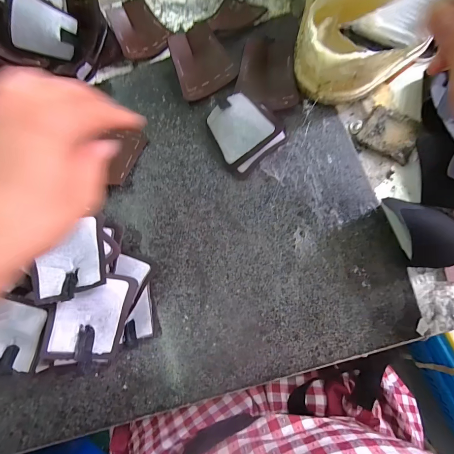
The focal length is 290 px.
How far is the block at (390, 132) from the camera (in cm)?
34.3
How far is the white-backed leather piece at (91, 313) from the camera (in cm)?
27.8
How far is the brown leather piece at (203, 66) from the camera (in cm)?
34.8
